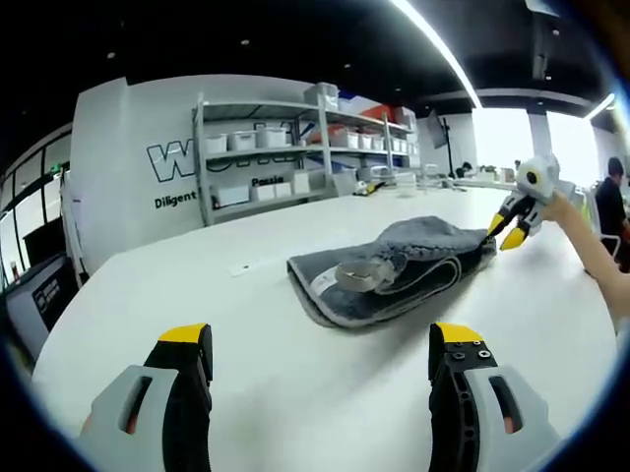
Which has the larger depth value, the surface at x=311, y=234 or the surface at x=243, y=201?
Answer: the surface at x=243, y=201
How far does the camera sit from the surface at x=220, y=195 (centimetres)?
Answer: 201 cm
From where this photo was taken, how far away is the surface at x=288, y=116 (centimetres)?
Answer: 256 cm
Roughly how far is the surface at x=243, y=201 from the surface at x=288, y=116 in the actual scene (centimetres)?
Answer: 138 cm
